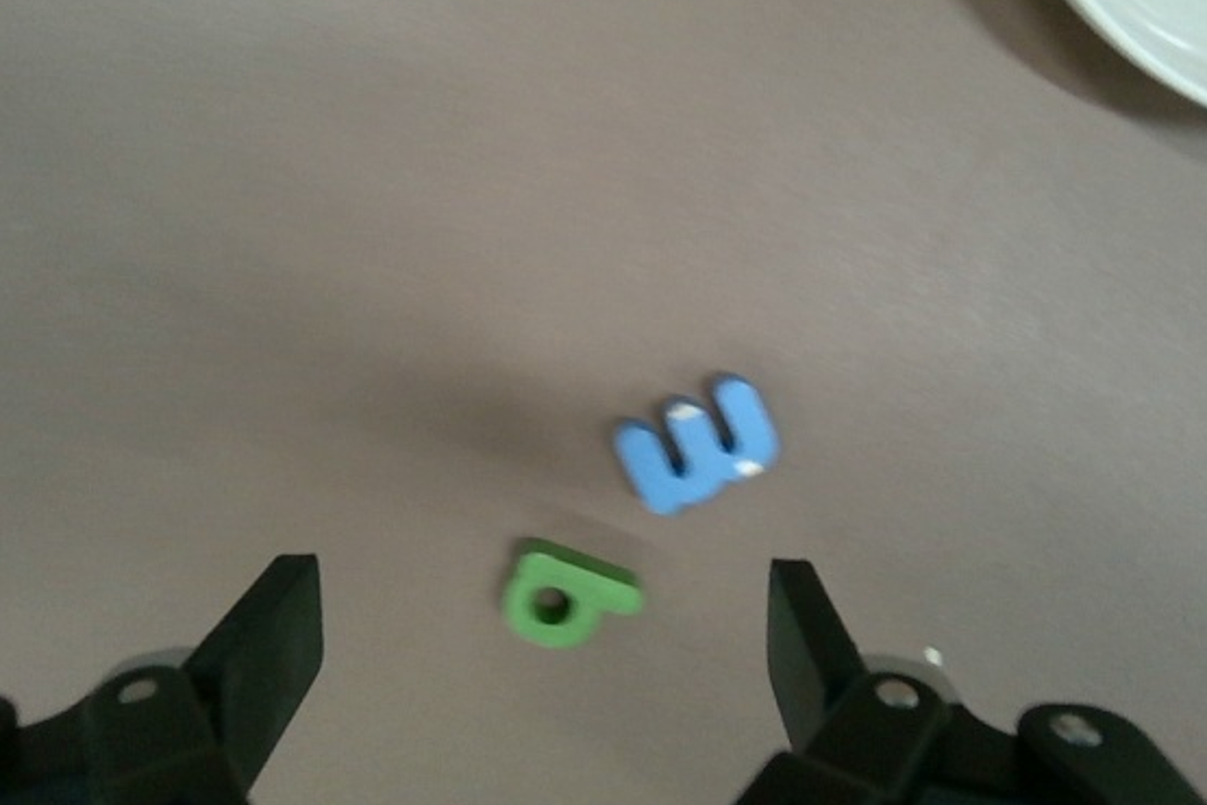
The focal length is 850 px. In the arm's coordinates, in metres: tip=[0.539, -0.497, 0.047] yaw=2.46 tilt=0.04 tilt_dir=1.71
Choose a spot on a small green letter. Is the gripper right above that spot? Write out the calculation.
Small green letter: at (570, 595)
Going straight down, the gripper lands at: (549, 511)
Error right in the image ≈ 0.005 m
Error up in the image ≈ -0.020 m
Image right, in the arm's axes = (cos(yaw), sin(yaw)) = (cos(2.46), sin(2.46)) = (-0.777, 0.630)
Image up, in the arm's axes = (-sin(yaw), cos(yaw)) = (-0.630, -0.777)
Move = error right × image right + error up × image up = 0.005 × (-0.777, 0.630) + (-0.020) × (-0.630, -0.777) = (0.009, 0.019) m
New position = tip + move = (0.539, -0.497) + (0.009, 0.019) = (0.548, -0.478) m
Length of the move = √(0.009² + 0.019²) = 0.021 m
Lined up (within 0.02 m)? 0.021 ≥ 0.02, so no
